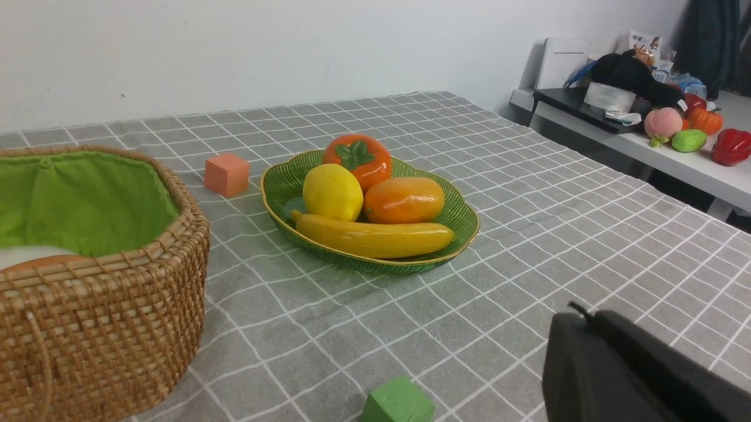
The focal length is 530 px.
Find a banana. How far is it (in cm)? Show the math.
Position in the image: (364, 239)
Opposite edges: (297, 230), (448, 244)
Apparent span = √((448 − 297)² + (244 − 230)²) = 152 px
True span ≈ 16.6 cm
Depth = focal length × true span ÷ apparent span = 530 × 16.6 ÷ 152 = 57.9 cm
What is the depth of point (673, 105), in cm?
135.6
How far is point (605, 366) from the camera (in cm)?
9.3
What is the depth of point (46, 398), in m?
0.308
